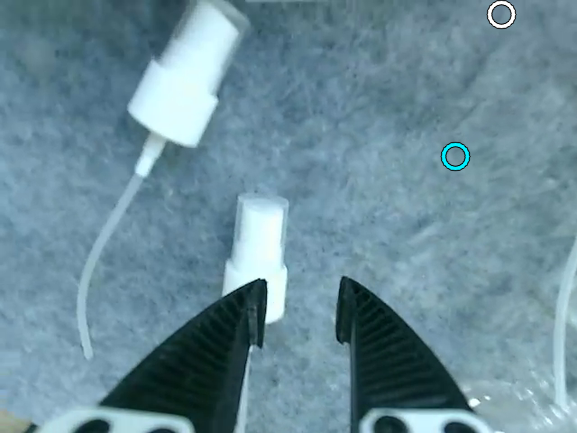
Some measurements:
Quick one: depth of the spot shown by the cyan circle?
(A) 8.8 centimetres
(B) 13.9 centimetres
B
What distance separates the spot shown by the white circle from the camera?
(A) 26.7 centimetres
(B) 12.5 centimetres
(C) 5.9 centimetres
B
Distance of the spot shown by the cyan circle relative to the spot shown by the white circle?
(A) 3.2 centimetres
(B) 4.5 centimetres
B
